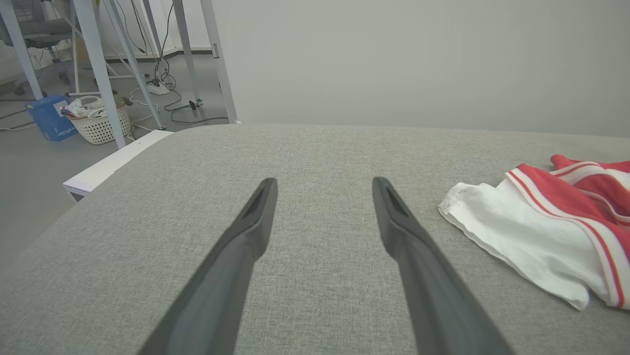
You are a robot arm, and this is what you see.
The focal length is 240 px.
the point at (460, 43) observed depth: 51 cm.
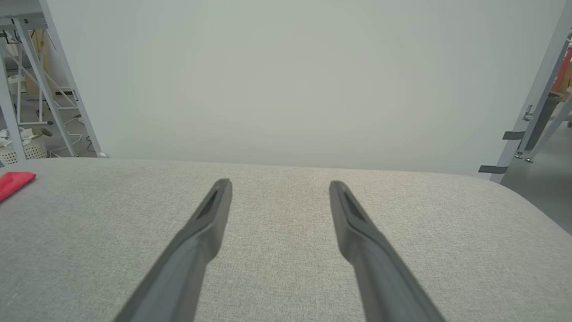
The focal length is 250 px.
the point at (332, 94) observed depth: 60 cm.
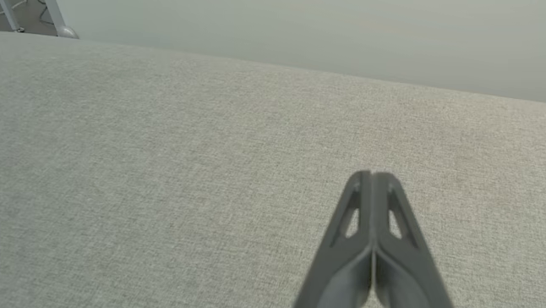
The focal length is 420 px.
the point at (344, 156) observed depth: 33 cm.
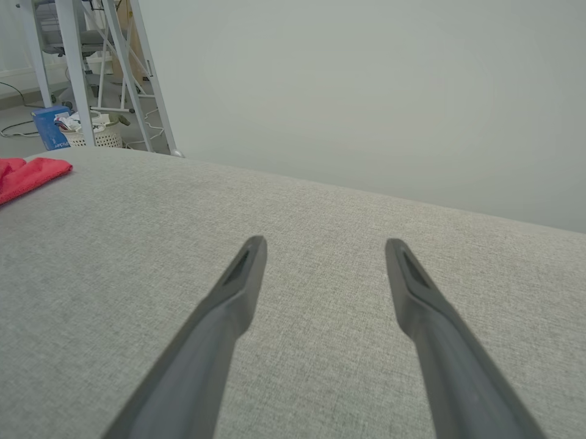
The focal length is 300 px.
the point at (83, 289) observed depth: 22 cm.
